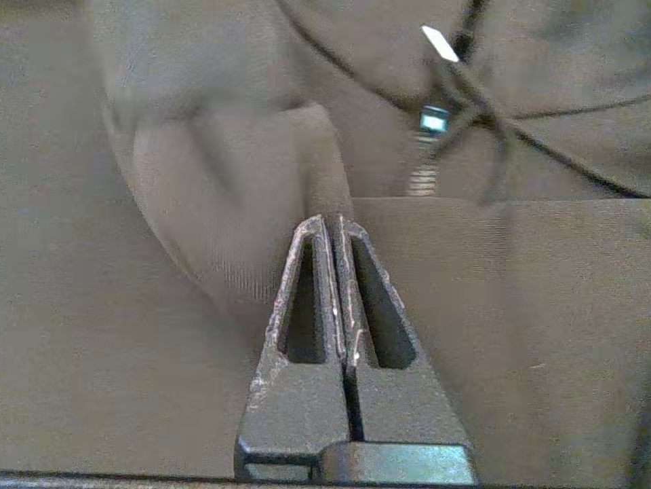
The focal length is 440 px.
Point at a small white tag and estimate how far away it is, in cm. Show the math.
Position in the image: (438, 42)
Opposite edges: (426, 25), (454, 63)
Span in pixels = √((454 − 426)² + (63 − 25)²) = 47 px
Actual span ≈ 2.4 cm
Distance from the camera = focal length × actual span ÷ span in pixels = 440 × 2.4 ÷ 47 = 22.5 cm
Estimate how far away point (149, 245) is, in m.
0.195
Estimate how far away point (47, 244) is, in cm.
19.5
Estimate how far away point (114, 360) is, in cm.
18.1
